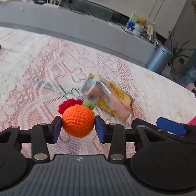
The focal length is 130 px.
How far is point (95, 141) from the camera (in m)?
0.192
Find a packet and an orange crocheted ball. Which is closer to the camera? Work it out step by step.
Packet: at (110, 98), depth ≈ 22.4 cm
Orange crocheted ball: at (77, 121), depth ≈ 12.9 cm
Compare the depths: 12.9 < 22.4
Closer: orange crocheted ball
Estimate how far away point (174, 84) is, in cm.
50.4
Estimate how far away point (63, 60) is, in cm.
32.7
